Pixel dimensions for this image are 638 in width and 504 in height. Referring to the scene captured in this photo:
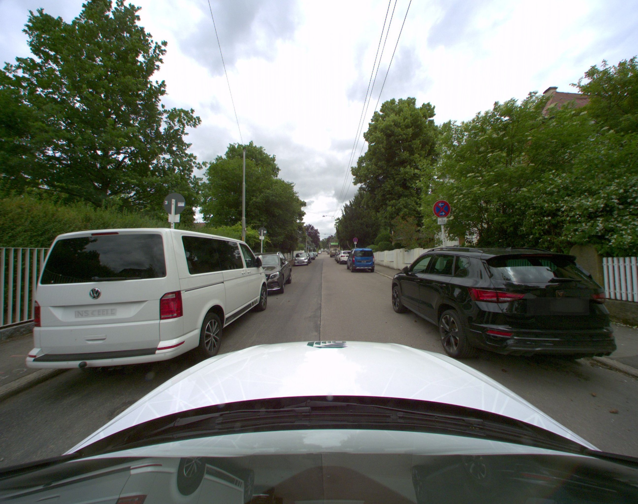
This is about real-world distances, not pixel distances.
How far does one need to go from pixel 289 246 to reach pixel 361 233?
13301mm

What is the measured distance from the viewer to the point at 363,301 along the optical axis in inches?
292

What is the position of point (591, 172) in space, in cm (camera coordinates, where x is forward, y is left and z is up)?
(520, -584, 168)

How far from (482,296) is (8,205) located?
8.43 metres

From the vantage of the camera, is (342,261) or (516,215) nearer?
(516,215)

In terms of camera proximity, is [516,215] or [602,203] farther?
[516,215]

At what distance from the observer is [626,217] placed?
4673 mm

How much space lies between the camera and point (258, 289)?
19.9 ft

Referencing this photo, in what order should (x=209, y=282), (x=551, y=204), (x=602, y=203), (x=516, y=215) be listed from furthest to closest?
1. (x=516, y=215)
2. (x=551, y=204)
3. (x=602, y=203)
4. (x=209, y=282)

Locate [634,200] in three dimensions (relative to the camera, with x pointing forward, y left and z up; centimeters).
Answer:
(461, -601, 96)

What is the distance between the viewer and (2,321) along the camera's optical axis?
4380 mm

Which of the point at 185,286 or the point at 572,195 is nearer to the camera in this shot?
the point at 185,286

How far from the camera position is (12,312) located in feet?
14.6

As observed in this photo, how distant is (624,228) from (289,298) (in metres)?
8.06

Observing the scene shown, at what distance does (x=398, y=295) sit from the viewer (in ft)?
19.9

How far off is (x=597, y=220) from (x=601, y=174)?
1326 mm

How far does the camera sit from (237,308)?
4.63 meters

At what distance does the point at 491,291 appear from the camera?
3.00 metres

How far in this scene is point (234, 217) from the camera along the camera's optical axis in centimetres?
2097

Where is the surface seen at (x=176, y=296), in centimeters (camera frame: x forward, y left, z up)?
(286, 176, -55)

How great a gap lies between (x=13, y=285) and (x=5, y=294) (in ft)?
0.70

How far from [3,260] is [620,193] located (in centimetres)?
1198

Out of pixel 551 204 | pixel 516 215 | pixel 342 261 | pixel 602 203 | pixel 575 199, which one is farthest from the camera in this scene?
pixel 342 261
